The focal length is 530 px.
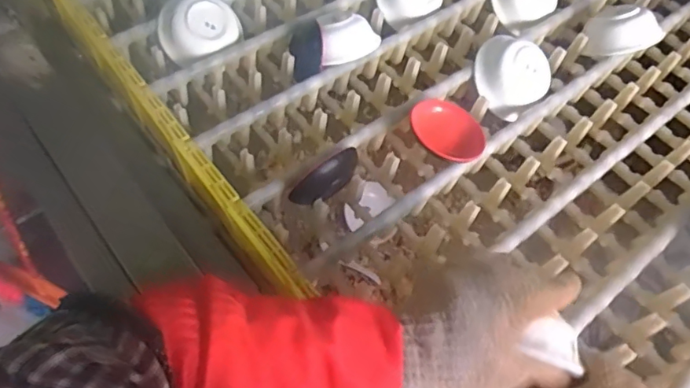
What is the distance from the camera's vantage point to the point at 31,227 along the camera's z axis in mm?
1621

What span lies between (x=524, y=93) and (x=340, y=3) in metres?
0.290

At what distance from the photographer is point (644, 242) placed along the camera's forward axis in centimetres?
63.0

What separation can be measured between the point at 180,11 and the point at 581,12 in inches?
24.45

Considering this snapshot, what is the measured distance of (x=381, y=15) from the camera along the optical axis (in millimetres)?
774

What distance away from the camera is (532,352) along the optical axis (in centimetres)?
40.8

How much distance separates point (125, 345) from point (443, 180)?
412mm

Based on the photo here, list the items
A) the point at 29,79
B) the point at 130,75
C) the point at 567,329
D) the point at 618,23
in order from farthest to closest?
the point at 29,79
the point at 618,23
the point at 130,75
the point at 567,329

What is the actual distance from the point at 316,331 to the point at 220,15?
50.0 cm

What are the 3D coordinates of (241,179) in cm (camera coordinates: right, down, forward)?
(-12.7, -1.8, 64.2)

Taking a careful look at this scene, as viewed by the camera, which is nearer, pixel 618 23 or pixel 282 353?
pixel 282 353

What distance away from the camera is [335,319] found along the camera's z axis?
37.9 centimetres

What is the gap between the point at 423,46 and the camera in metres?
0.807

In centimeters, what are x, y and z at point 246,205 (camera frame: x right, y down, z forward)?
(-10.7, 1.2, 56.6)

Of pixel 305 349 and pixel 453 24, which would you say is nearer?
pixel 305 349

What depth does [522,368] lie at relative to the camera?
406mm

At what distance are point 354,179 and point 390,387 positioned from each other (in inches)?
10.52

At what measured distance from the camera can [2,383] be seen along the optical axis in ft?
0.845

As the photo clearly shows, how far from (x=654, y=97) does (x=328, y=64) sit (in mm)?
486

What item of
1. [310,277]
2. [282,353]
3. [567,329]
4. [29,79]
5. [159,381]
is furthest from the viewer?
[29,79]

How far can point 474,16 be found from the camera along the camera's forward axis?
84.6 cm

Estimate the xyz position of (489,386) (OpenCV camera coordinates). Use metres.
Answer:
(0.105, 0.141, 0.394)

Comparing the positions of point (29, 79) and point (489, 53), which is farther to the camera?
point (29, 79)
